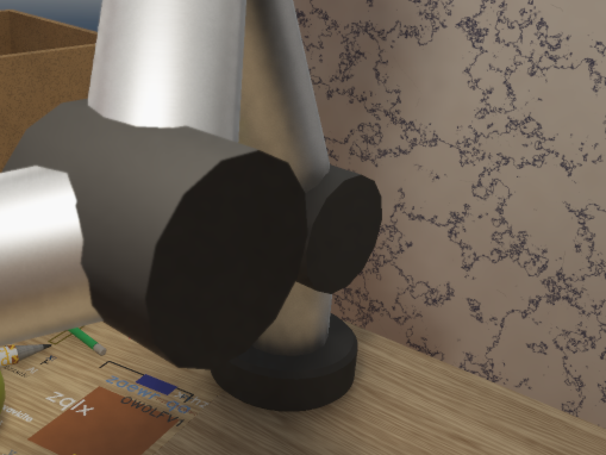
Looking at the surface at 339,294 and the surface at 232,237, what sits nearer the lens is the surface at 232,237.
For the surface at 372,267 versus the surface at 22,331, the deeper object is the surface at 372,267.
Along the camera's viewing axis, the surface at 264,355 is 60.7cm out.
